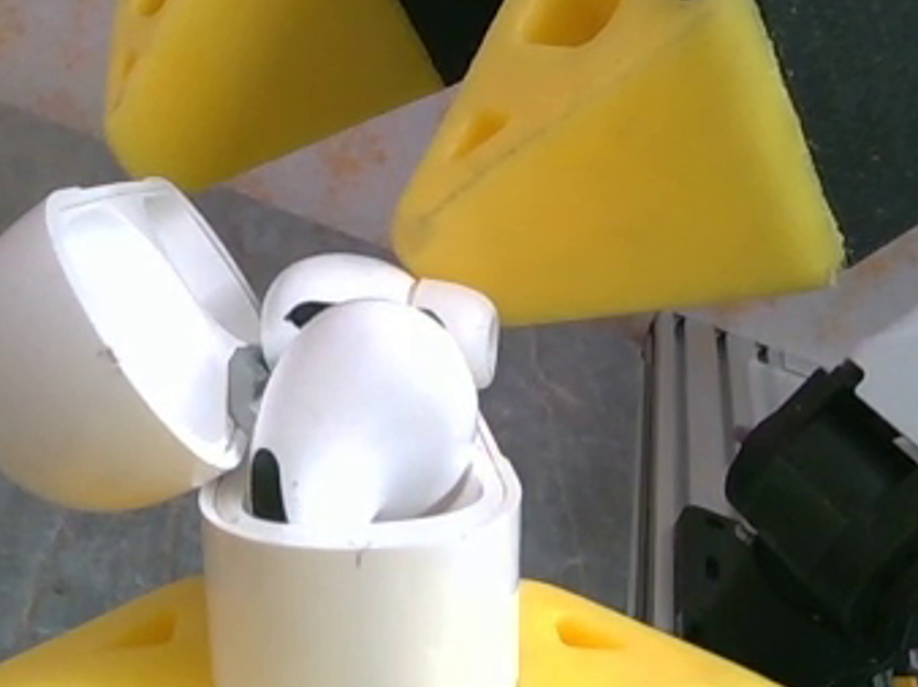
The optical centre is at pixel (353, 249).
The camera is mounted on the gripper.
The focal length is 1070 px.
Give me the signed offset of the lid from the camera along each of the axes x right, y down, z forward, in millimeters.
(-18, 5, 76)
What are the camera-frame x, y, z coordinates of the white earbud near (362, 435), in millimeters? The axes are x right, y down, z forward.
(1, 12, 71)
